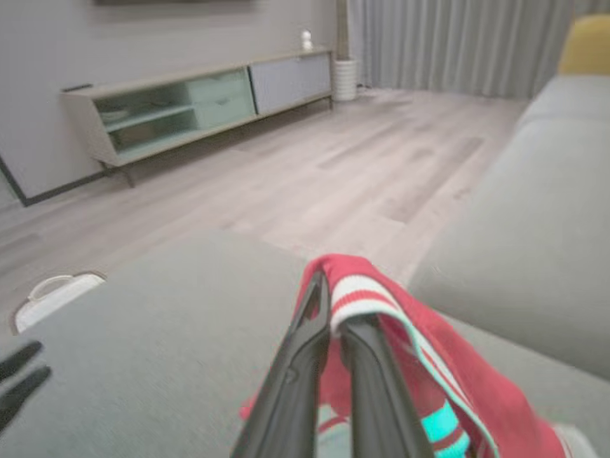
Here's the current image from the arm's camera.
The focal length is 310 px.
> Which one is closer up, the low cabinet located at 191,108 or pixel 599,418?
Looks like pixel 599,418.
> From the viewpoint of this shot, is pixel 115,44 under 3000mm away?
Yes.
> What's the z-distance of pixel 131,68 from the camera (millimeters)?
Close to 1987mm.
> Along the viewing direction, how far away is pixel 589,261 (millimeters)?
Somewhere near 451mm.
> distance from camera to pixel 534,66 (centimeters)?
The depth is 259.2cm.
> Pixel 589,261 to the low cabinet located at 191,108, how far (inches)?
I get 81.3in.
